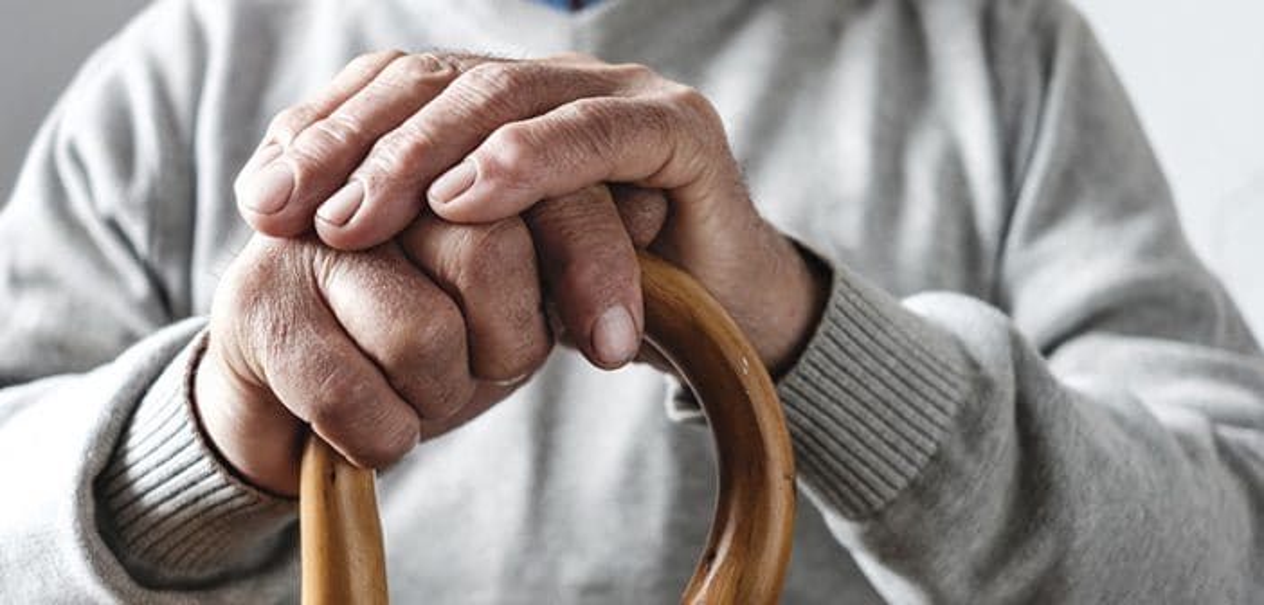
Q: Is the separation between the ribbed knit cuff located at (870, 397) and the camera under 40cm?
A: No.
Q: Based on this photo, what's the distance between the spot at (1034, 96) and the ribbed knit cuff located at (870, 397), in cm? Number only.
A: 28.0
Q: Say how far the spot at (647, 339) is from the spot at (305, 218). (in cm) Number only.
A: 10.2
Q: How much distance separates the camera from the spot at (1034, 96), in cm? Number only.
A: 110.6
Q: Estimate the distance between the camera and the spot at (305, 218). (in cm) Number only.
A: 72.5
